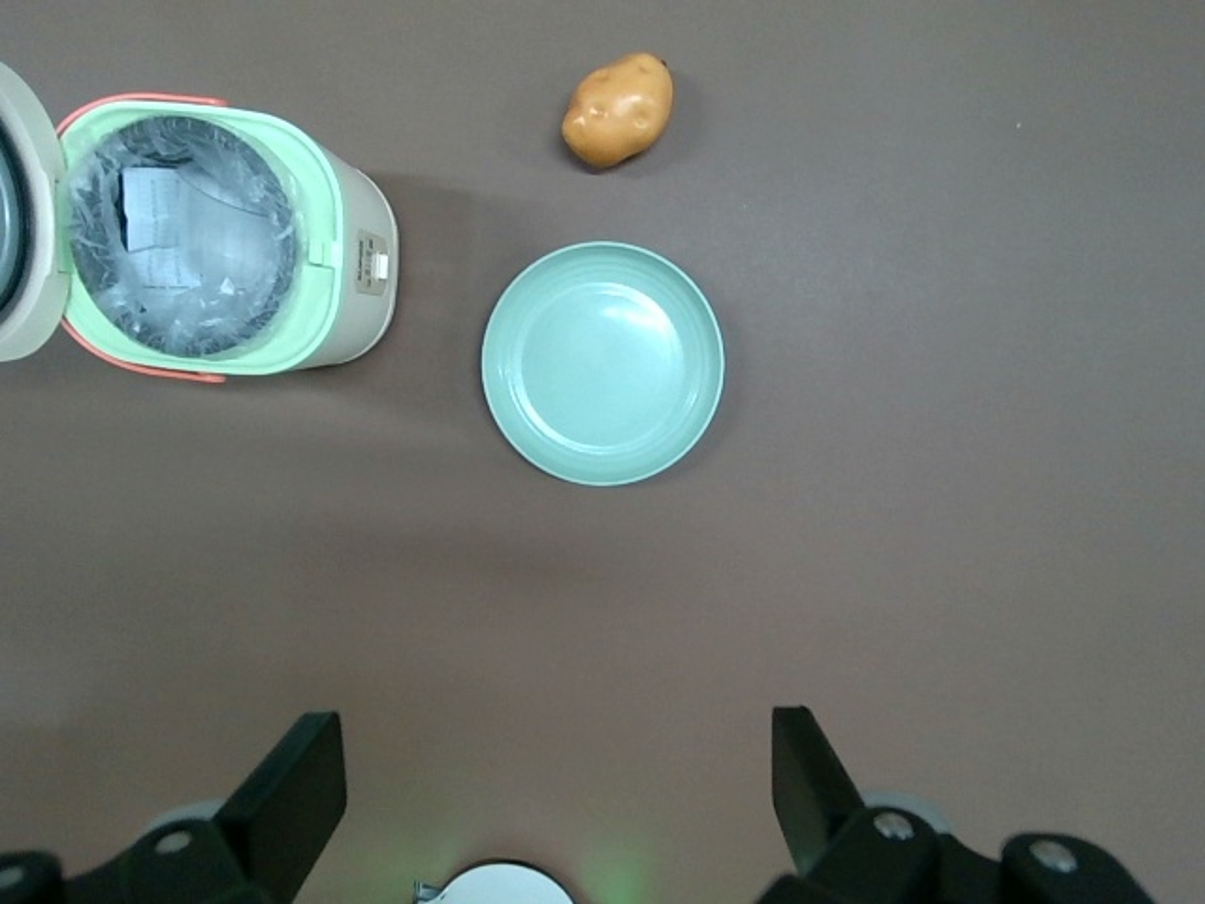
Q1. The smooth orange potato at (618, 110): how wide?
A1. 9.0 centimeters.

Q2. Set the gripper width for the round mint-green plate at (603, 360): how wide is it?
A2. 20.1 centimeters.

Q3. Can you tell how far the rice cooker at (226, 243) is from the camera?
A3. 43.0 centimeters.

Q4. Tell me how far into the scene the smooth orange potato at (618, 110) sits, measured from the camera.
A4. 53.2 centimeters.

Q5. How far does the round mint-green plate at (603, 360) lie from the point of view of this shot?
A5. 61.0 centimeters.

